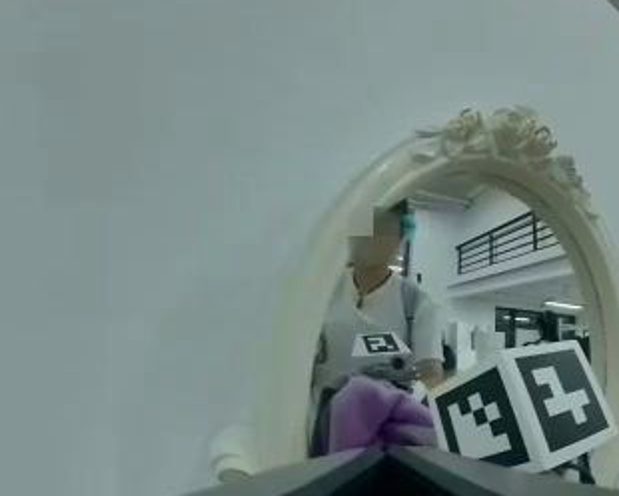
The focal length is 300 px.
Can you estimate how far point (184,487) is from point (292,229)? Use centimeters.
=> Approx. 26.7 cm.
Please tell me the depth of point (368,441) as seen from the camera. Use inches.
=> Approx. 9.2 in.
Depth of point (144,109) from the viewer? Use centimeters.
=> Approx. 30.7 cm.
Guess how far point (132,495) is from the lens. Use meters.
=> Approx. 0.222 m.
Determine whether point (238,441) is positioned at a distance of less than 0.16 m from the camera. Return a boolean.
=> False
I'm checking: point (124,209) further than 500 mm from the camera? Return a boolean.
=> False
